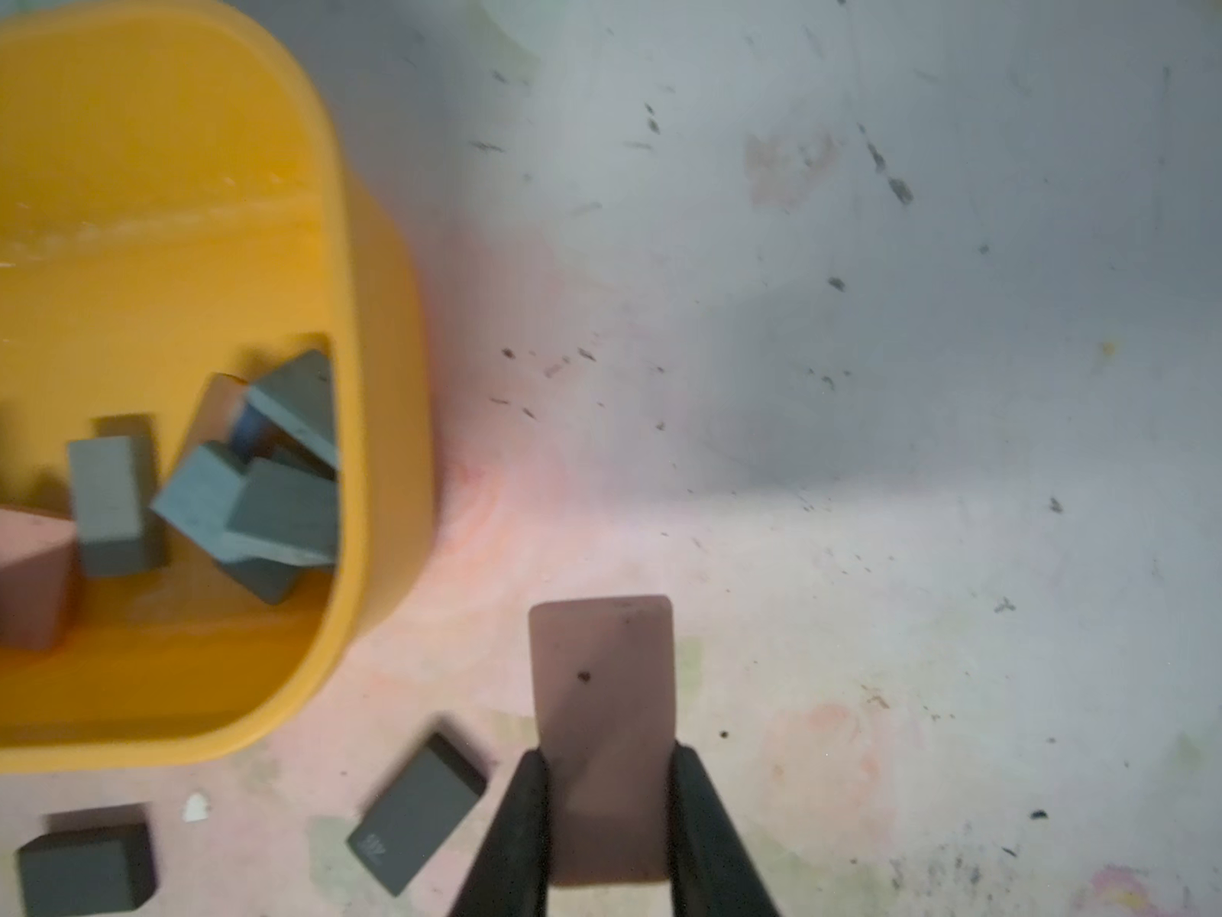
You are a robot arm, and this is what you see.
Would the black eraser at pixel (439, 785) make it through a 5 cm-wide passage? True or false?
True.
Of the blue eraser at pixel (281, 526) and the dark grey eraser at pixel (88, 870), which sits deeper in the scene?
The dark grey eraser.
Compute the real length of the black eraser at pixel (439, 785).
4.7 cm.
